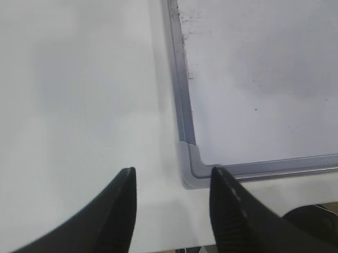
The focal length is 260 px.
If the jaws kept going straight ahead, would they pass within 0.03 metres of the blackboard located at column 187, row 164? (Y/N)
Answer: N.
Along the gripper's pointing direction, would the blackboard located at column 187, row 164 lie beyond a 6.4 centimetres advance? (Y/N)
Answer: Y.
